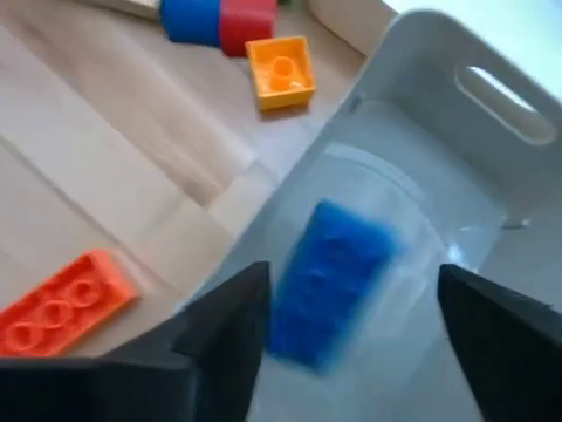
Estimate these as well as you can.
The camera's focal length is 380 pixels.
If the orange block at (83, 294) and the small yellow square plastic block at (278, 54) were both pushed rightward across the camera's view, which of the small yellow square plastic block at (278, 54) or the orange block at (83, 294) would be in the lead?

The small yellow square plastic block.

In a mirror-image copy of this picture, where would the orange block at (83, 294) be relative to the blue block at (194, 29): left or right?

Right.

